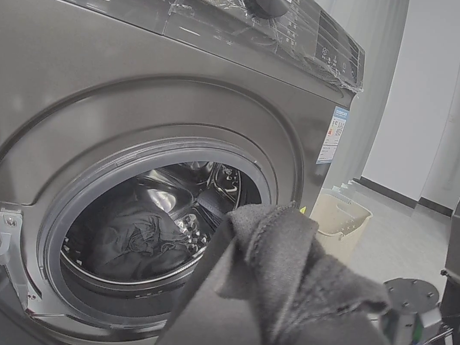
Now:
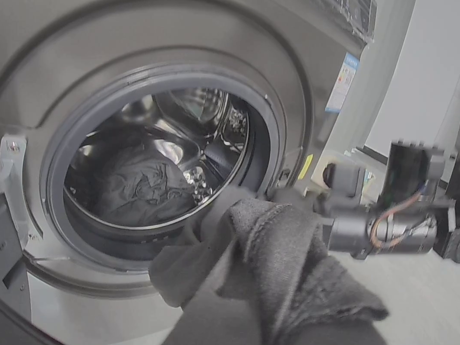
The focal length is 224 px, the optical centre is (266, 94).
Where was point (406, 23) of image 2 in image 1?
[396, 53]
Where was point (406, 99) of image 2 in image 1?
[400, 127]
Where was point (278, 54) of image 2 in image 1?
[266, 120]
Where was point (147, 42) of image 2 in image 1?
[133, 124]
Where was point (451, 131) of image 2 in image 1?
[448, 156]
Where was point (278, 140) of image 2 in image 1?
[270, 199]
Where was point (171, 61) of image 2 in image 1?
[158, 141]
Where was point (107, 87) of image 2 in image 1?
[97, 170]
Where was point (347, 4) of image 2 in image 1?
[334, 61]
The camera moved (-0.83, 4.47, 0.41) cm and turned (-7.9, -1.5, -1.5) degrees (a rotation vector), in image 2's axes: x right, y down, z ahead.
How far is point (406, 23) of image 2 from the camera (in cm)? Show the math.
In image 1: (396, 53)
Lens distortion: too large to triangulate
Depth by eye ≈ 218.6 cm
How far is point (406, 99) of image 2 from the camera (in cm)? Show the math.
In image 1: (400, 127)
Lens distortion: too large to triangulate
Depth by eye ≈ 221.4 cm
